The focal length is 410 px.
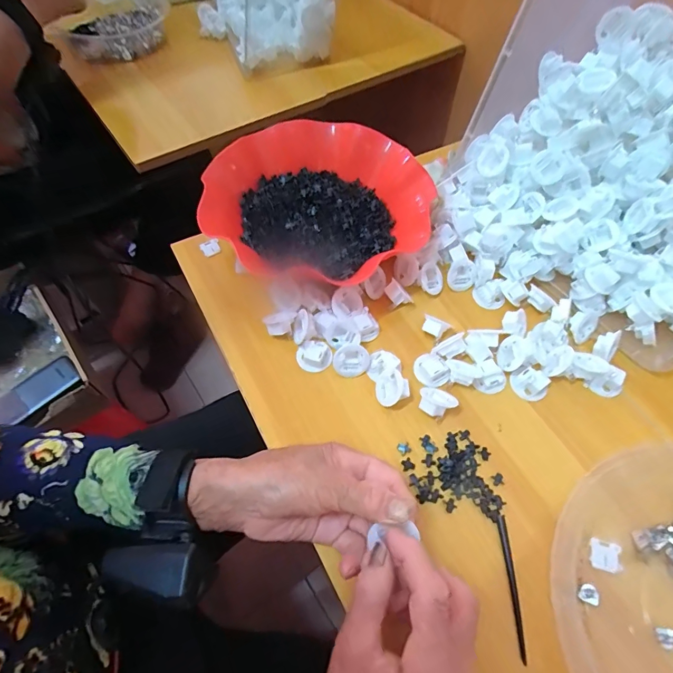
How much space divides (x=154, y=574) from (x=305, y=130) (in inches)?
16.14

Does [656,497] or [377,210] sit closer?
[656,497]

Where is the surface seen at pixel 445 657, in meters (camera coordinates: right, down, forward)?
(0.055, 0.162, 0.208)

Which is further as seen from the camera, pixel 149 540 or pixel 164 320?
pixel 164 320

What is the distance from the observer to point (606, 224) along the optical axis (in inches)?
15.10

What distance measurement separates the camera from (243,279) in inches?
16.59

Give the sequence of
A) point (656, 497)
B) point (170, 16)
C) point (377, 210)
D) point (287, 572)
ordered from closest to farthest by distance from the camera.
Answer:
point (656, 497) < point (377, 210) < point (170, 16) < point (287, 572)

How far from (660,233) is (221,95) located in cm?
59.8

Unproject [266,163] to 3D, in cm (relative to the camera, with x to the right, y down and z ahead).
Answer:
(-7.4, -18.2, 43.5)

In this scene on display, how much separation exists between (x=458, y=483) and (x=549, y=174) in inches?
11.94

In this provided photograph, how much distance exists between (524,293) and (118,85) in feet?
1.800

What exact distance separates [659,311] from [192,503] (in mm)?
403

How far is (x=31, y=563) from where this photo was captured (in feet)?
0.973

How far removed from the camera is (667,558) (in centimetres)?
29.7

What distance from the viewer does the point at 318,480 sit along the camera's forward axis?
0.263 metres

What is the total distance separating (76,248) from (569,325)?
620mm

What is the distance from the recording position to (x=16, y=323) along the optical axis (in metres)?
0.553

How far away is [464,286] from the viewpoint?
419 millimetres

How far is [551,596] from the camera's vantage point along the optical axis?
11.17 inches

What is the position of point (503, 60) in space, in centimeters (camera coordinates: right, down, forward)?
(14.8, -24.4, 36.7)

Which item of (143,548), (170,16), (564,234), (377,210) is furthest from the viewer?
(170,16)

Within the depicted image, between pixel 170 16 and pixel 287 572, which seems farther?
pixel 287 572

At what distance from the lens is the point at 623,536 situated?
30.5cm
